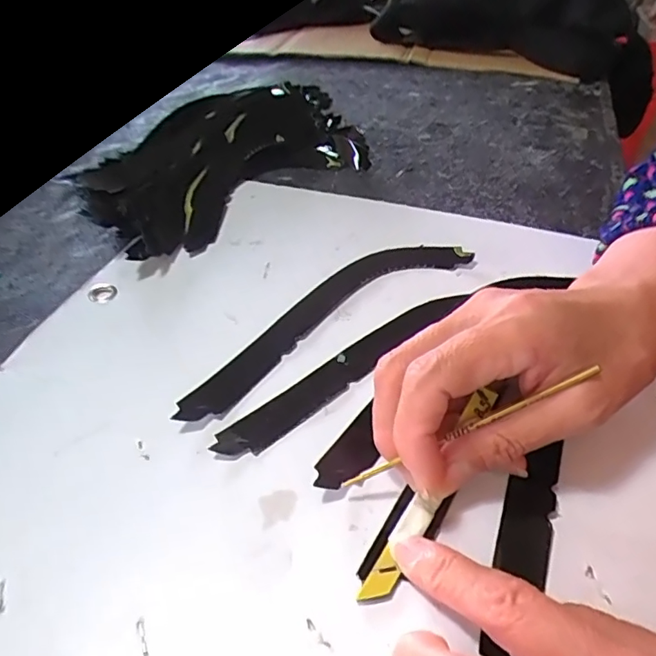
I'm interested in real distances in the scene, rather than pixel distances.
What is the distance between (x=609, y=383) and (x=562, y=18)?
569 mm

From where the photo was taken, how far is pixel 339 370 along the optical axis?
25.7 centimetres

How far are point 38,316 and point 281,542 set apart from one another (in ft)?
0.664

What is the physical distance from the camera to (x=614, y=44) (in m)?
0.574

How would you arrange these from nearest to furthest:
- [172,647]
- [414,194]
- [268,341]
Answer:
[172,647]
[268,341]
[414,194]

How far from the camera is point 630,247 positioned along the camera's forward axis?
263 millimetres

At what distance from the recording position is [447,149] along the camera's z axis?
0.437 metres

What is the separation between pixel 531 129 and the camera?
0.464 m

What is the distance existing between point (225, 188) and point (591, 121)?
1.153 ft

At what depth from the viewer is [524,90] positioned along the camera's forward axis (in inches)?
20.84

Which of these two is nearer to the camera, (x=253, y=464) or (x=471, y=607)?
(x=471, y=607)

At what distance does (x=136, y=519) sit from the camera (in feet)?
0.682

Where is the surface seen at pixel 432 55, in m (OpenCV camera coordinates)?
(0.118, -0.308, 0.584)

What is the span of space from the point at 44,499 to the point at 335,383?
13.3cm

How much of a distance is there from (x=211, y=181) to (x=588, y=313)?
0.273m

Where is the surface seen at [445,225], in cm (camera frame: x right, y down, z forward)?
(8.0, -7.0, 35.3)

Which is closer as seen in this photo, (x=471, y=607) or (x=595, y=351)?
(x=471, y=607)

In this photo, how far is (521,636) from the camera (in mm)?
144

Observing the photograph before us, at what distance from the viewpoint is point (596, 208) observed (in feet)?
1.227

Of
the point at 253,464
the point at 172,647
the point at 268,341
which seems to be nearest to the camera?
the point at 172,647

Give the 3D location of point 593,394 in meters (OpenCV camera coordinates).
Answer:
(0.096, 0.024, 0.187)

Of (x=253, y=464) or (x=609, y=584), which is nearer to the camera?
(x=609, y=584)

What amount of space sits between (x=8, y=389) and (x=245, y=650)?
173 mm
